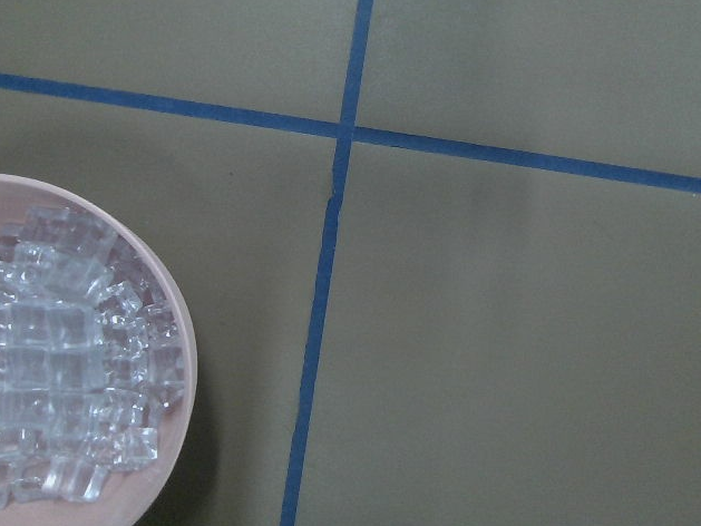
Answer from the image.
Is distance camera to the spot at (231, 261) smaller than 600 millimetres? Answer: Yes.
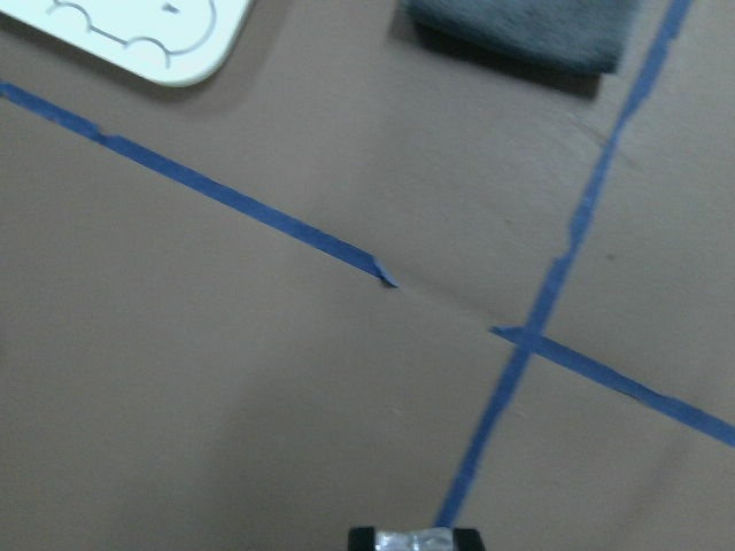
Is distance camera to the spot at (194, 133) smaller than 800 millimetres? Answer: Yes.
